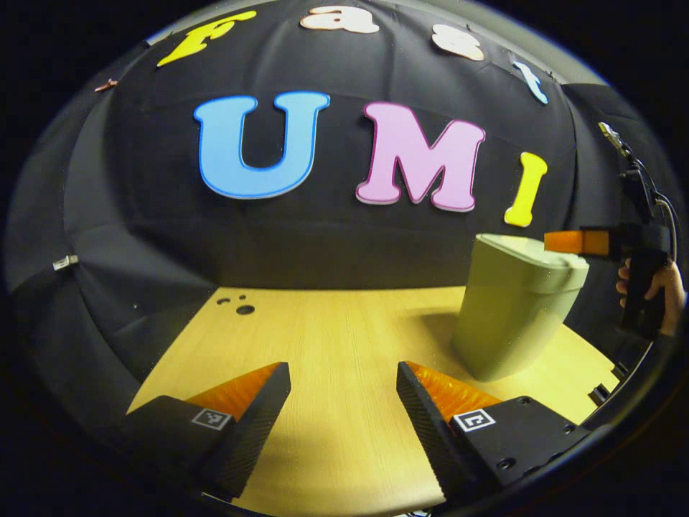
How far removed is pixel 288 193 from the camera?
0.54 meters

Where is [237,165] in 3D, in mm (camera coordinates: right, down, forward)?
(-261, -261, 477)

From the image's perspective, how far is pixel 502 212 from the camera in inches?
22.58

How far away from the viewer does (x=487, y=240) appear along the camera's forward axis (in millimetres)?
359

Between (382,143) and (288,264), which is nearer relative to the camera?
(382,143)

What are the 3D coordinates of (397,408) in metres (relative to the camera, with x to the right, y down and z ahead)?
(0.091, 0.285, 0.300)

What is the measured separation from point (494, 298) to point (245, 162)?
0.62 metres

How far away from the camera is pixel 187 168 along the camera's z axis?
45.4cm

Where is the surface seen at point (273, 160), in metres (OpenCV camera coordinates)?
(-0.168, -0.269, 0.489)

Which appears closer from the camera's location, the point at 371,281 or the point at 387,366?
the point at 387,366

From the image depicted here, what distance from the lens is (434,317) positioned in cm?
58.3

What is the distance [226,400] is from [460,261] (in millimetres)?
759

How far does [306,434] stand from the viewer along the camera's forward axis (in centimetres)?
24.4

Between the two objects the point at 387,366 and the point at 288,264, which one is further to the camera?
the point at 288,264

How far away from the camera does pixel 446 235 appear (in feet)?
2.10

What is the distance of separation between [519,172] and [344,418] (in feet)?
2.72

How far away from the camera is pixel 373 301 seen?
26.27 inches

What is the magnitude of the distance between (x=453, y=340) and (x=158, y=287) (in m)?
0.85

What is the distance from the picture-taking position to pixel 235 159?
1.541 feet

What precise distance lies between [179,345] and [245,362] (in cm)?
17.9

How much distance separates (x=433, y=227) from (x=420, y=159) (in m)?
0.22
